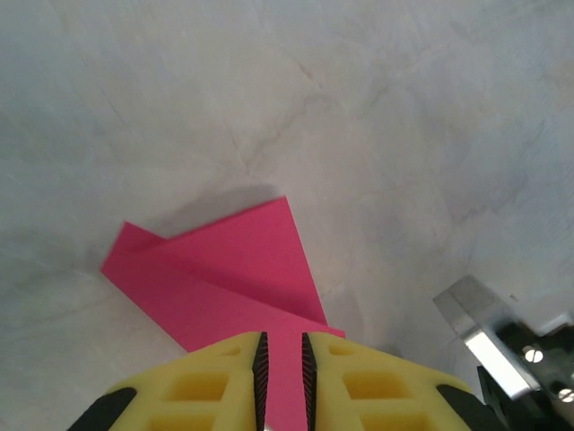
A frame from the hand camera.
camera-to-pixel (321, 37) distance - 194 mm
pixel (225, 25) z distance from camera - 158 mm
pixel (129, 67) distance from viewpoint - 131 mm
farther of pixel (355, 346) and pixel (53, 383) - Pixel (53, 383)
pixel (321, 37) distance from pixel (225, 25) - 61 mm
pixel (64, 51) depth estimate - 119 mm
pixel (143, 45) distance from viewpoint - 135 mm
